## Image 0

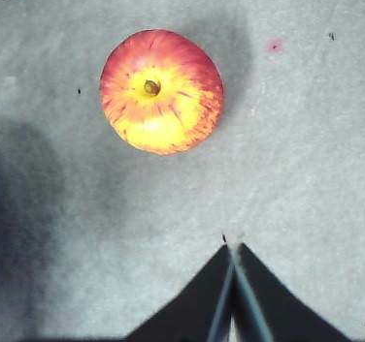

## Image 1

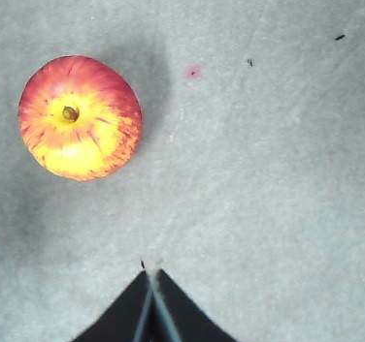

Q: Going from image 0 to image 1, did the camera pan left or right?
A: Right
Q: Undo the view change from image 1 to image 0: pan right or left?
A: Right
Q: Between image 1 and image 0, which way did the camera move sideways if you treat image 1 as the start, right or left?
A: Left
